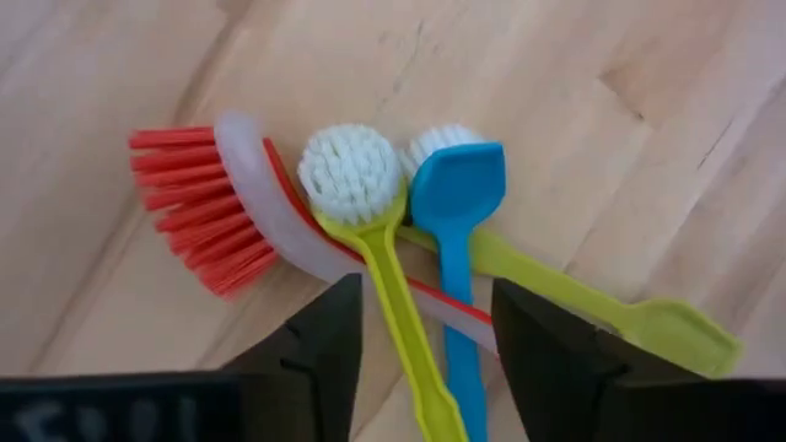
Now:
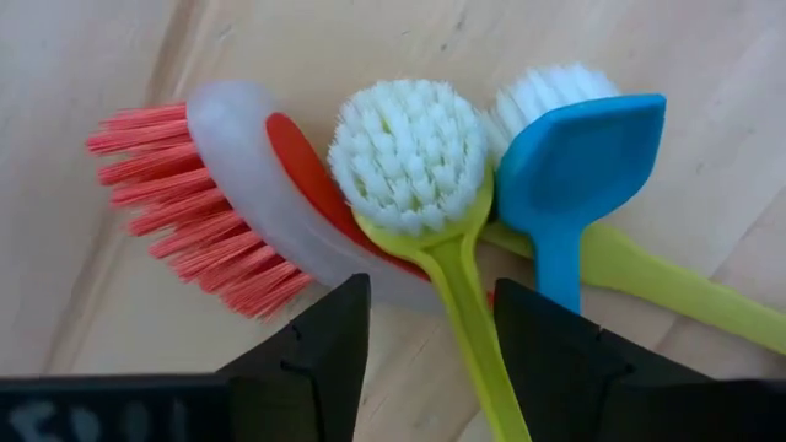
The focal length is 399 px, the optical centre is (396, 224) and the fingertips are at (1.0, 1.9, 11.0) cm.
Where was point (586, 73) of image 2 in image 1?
[462, 128]
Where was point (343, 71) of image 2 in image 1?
[314, 110]
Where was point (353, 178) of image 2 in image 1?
[313, 182]
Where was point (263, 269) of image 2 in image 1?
[240, 248]
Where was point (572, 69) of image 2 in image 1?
[455, 125]
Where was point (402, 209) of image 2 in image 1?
[344, 203]
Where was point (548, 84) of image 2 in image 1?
[440, 133]
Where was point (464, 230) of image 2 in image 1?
[386, 223]
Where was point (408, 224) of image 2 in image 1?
[348, 215]
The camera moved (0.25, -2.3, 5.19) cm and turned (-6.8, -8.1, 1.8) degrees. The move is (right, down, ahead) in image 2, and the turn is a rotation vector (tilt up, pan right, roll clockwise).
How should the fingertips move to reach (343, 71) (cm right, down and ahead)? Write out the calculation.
Same point in image 1: (314, 110)
Lens distortion: small
With the camera's turn undone = (314, 110) rotated by (6.8, 8.1, -1.8) degrees = (365, 61)
Parallax in x = 365 - 343 = 22 px
Pixels from centre = 365 - 396 = -31 px
Depth = (focal length × move right - pixels from centre × move ahead) / parallax = (399 × 0.25 - (-31) × 5.19) / 22 = (99.75 - (-160.89)) / 22 = 260.64 / 22 = 11.8 cm
Right of the camera = (x - centre x) × depth / focal length = (343 - 396) × 11.8 / 399 = -1.6 cm
Down from the camera = (y - centre y) × depth / focal length = (71 - 224) × 11.8 / 399 = -4.5 cm
Offset = (right, down, depth) - fingertips = (-1.6, -4.5, 11.8) - (1.0, 1.9, 11.0) = (-2.6, -6.4, 0.8) cm
Would the fingertips close on that exact spot? no
